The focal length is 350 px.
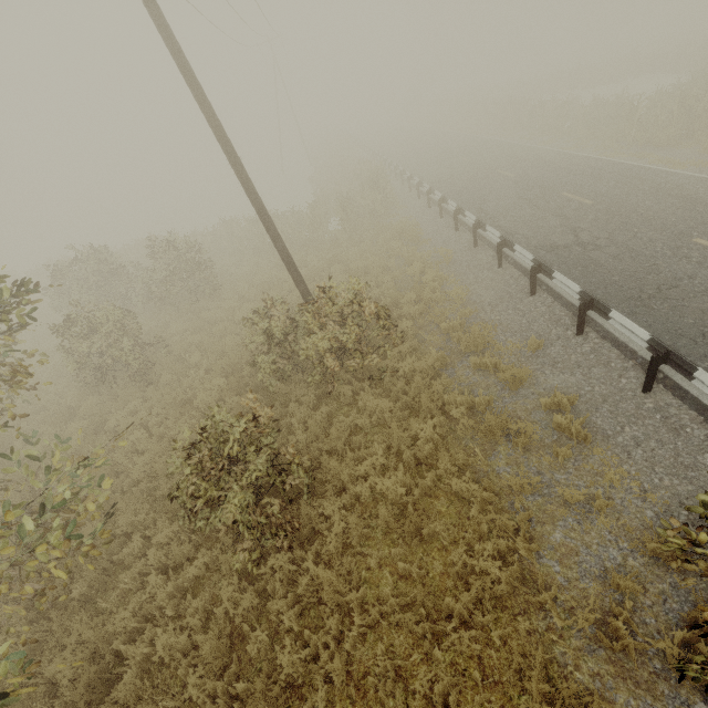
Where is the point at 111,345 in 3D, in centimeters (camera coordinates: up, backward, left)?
(27, -1150, 789)

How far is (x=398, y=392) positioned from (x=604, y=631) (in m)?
5.02

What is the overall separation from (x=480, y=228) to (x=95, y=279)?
15942mm

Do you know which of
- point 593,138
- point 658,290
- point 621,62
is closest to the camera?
point 658,290

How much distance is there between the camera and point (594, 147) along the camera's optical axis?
1803cm

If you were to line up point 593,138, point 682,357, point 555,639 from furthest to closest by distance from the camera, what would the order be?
point 593,138 > point 682,357 > point 555,639

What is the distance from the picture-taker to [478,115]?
33375 millimetres

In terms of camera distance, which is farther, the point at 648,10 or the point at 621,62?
the point at 648,10

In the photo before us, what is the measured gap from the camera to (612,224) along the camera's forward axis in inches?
431

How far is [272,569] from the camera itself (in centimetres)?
591

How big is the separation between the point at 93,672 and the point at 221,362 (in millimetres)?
6952

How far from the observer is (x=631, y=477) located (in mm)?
5359

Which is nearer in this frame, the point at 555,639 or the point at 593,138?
the point at 555,639

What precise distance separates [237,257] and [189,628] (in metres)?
17.4

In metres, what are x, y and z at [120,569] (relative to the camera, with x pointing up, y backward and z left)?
(-4.11, -6.76, 4.47)

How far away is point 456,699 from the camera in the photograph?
401 centimetres

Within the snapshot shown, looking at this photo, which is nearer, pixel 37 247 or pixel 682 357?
pixel 682 357

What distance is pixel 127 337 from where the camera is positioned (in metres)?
11.3

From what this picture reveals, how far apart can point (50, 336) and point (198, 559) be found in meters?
17.9

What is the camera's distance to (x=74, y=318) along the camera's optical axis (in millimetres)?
11461

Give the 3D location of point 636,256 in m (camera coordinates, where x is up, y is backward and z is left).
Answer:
(2.57, -9.30, -7.42)

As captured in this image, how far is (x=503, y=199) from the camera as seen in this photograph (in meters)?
15.2
